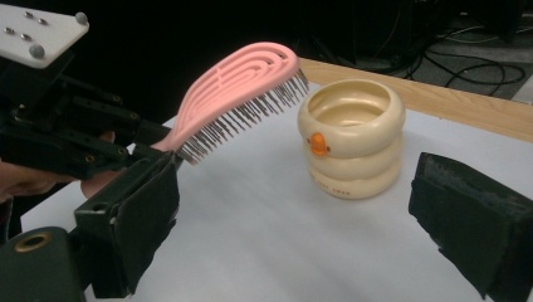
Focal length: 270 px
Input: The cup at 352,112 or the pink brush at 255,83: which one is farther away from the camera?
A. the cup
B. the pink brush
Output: A. the cup
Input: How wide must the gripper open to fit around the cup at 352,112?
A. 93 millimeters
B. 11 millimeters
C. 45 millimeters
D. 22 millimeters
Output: A. 93 millimeters
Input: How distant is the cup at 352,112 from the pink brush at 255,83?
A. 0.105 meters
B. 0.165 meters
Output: B. 0.165 meters
